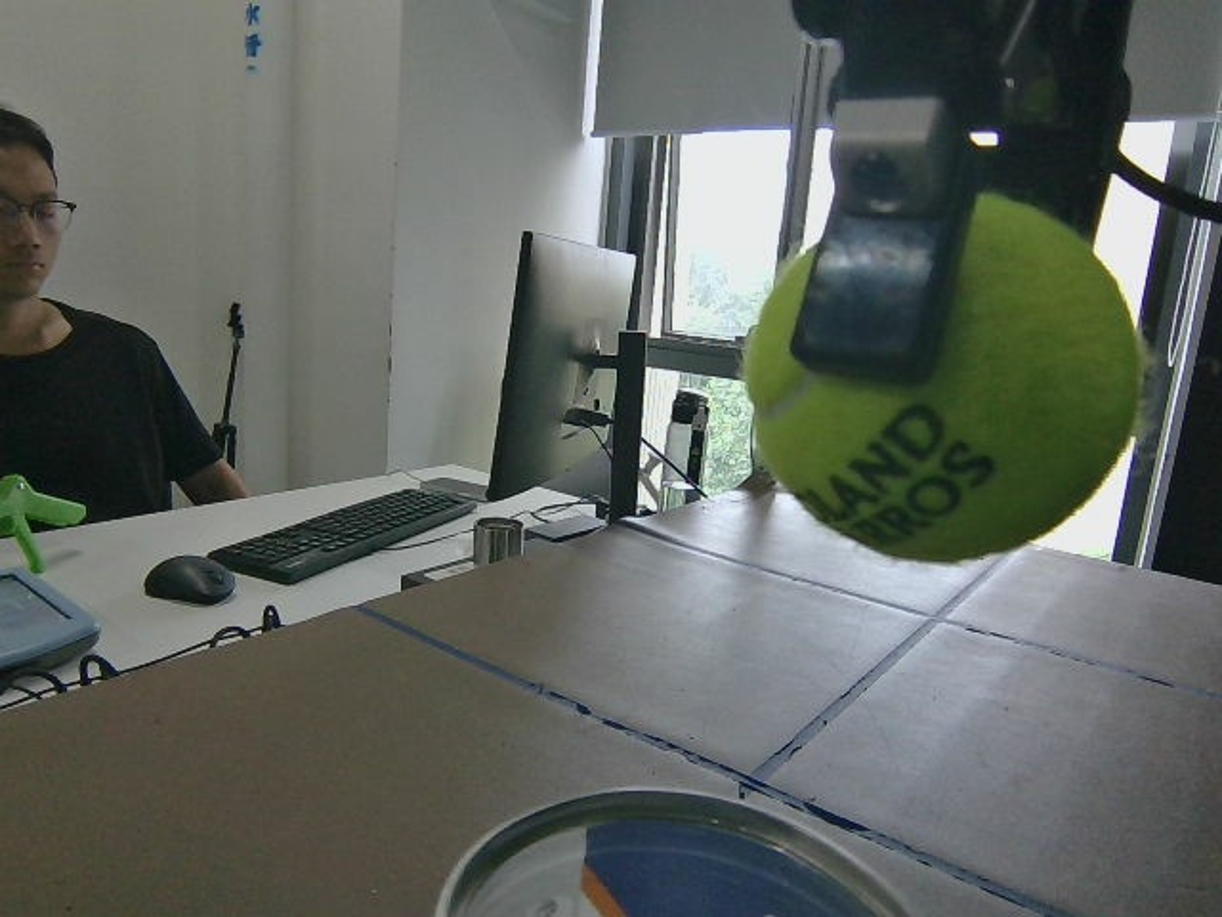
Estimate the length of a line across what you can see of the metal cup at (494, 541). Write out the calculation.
Physical span ≈ 5.4 cm
Opposite edges: (474, 541), (522, 541)
Span in the image = 522 - 474 = 48 px
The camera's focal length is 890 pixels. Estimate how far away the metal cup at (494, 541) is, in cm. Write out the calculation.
Distance = focal length * physical span / span in the image = 890 * 5.4 / 48 = 100.1 cm
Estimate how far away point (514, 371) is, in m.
1.021
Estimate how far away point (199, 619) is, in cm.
97.7
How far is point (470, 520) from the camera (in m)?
1.438
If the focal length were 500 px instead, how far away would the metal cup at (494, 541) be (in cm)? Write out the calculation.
Distance = focal length * physical span / span in the image = 500 * 5.4 / 48 = 56.2 cm
